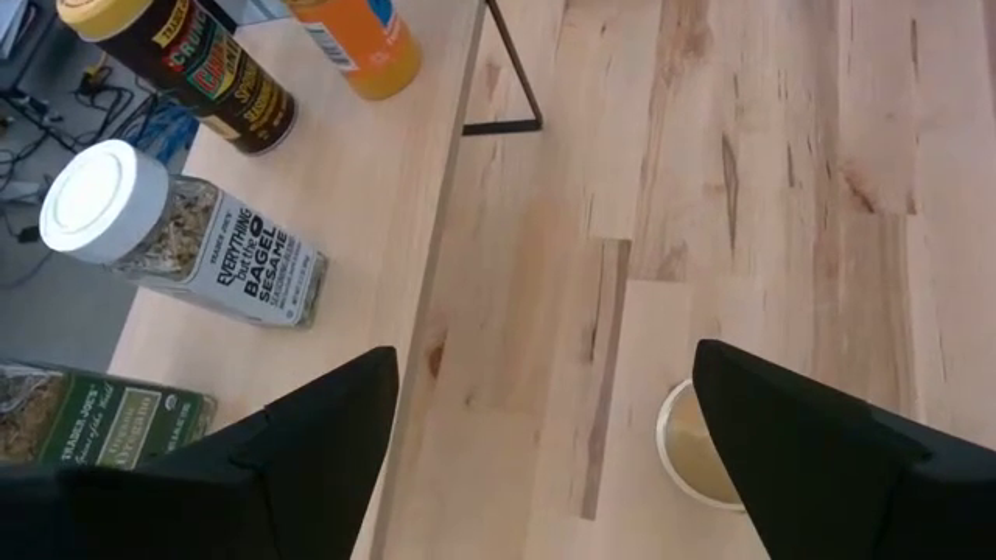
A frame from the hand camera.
Query: Suppose the image is a map with north at the top. Is the green-lidded jar at pixel column 81, row 417 north of the white lid?
Result: no
Query: If pixels are streamed from the bottom row upward, does the green-lidded jar at pixel column 81, row 417 arrive before the white lid?
Result: yes
